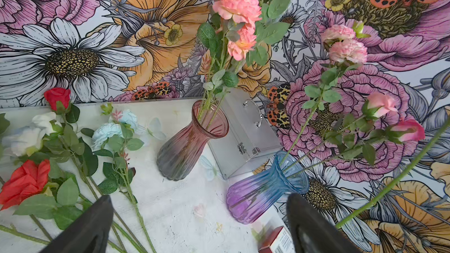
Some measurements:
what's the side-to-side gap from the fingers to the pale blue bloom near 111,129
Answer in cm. I'd say 21.8 centimeters left.
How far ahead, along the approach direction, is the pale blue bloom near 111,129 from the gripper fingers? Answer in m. 0.314 meters in the pointing direction.
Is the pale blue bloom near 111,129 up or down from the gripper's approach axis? You'd move down.
